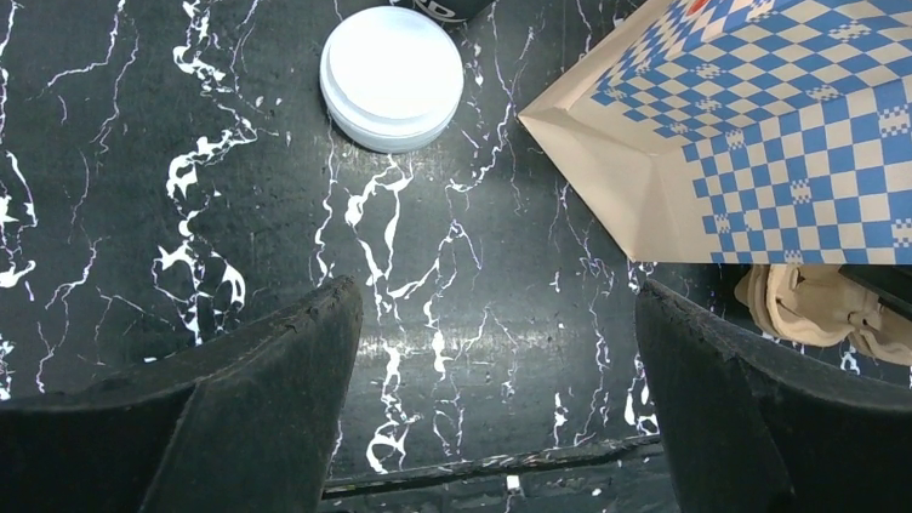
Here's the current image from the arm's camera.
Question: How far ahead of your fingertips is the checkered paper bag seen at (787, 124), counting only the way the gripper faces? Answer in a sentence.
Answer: In the pointing direction, the distance still to close between the jaws and the checkered paper bag seen at (787, 124) is 12.4 centimetres.

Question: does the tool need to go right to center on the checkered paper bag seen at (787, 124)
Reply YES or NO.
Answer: YES

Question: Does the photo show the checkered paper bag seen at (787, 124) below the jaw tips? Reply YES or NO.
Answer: NO.

